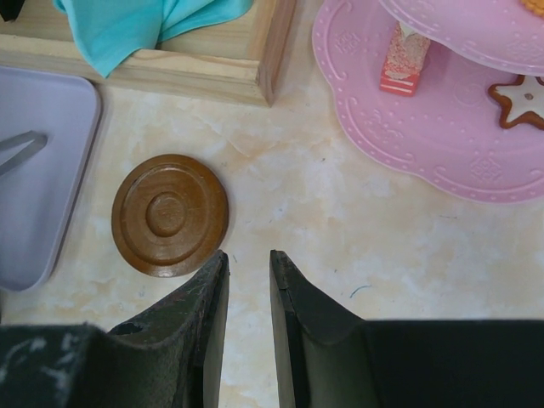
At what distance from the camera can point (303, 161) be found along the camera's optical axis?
311 mm

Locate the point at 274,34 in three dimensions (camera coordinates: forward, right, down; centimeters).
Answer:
(28.8, 0.1, -13.3)

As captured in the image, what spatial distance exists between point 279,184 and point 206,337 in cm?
22.6

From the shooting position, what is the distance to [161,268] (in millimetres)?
316

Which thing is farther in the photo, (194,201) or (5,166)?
(5,166)

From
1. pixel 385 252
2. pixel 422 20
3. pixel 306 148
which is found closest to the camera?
pixel 422 20

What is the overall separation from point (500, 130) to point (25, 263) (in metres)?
0.437

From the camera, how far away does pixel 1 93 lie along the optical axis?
1.296 ft

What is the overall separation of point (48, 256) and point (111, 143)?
0.127 m

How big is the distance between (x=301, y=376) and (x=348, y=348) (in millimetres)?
31

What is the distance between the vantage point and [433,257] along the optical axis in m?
0.277

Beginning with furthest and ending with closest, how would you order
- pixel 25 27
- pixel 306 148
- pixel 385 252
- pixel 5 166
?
pixel 25 27 → pixel 5 166 → pixel 306 148 → pixel 385 252

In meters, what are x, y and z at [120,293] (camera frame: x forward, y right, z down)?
(0.328, -0.138, 0.082)

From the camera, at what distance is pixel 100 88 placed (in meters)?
0.368

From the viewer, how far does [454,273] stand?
0.272m

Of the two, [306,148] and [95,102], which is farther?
[95,102]

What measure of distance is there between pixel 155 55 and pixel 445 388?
314mm

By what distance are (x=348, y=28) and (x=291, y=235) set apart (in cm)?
17.8

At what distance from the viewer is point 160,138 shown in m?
0.344

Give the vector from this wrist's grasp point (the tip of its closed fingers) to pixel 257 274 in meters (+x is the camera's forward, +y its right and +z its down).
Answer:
(0.155, -0.003, 0.037)

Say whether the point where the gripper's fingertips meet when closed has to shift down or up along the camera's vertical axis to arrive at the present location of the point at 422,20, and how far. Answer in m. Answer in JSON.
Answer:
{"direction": "up", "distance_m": 0.112}

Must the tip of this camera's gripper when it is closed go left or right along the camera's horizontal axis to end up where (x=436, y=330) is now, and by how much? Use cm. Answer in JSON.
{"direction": "right", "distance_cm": 2.4}

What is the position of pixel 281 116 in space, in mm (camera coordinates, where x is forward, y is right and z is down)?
(321, 8, -76)

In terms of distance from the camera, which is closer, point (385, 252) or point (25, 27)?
point (385, 252)

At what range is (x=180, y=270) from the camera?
0.313 meters

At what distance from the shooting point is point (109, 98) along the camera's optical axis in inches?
14.35

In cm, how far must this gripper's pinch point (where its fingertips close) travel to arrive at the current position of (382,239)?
16.7
